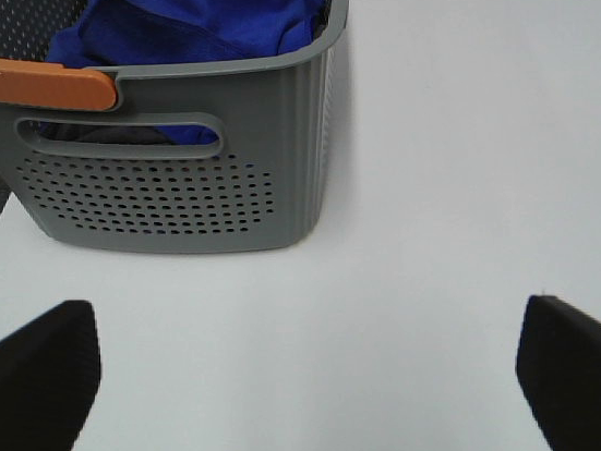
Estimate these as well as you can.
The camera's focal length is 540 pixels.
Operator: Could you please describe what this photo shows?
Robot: A grey plastic basket with an orange handle stands on a plain white surface, with blue and dark fabric inside it. Two dark gripper fingertips reach in from the lower left and lower right. The rest of the surface in view is empty.
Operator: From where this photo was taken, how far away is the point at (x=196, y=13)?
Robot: 50.5 centimetres.
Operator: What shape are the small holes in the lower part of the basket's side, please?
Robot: Small and rounded
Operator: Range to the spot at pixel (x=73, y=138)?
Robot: 36.9 centimetres.
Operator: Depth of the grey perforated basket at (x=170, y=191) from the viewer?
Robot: 35.9 centimetres.
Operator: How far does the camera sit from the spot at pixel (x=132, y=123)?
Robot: 30.2 centimetres.
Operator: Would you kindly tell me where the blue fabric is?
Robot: Inside the grey basket
